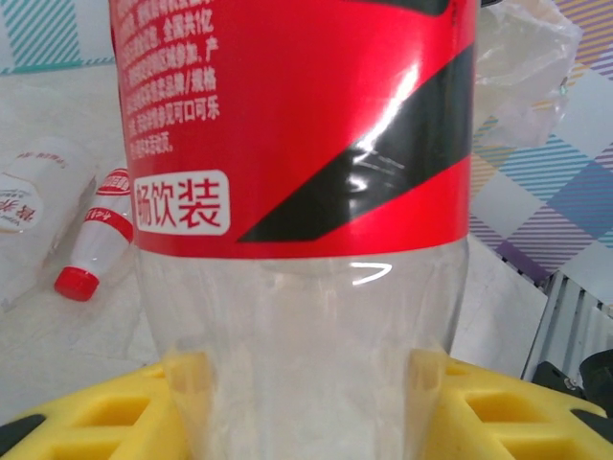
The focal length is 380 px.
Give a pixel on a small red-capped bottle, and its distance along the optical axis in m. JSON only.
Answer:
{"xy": [96, 244], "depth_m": 0.320}

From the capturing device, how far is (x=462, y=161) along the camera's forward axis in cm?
7.0

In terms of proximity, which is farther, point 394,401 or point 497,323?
point 497,323

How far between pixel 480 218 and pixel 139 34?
2.234ft

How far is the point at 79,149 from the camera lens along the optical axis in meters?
0.345

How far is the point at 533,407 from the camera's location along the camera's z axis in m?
0.064

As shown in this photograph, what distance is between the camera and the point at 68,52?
54.8 cm

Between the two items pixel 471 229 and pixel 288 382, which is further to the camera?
pixel 471 229

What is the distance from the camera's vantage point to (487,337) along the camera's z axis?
0.454m

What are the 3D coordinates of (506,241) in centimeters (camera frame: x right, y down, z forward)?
(35.2, 1.8, 64.1)

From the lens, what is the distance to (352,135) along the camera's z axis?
0.058 m

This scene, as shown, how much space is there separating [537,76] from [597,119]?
0.359 meters

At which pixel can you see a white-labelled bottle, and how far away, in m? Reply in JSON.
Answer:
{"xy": [29, 206], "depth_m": 0.292}

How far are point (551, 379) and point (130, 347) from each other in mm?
453

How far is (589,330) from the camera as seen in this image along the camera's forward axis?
530mm

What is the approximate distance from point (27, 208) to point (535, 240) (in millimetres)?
679

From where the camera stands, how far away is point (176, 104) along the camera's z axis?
0.060 meters

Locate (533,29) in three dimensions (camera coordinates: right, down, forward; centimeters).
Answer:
(13.6, -11.9, 21.8)

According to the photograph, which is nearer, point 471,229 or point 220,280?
point 220,280
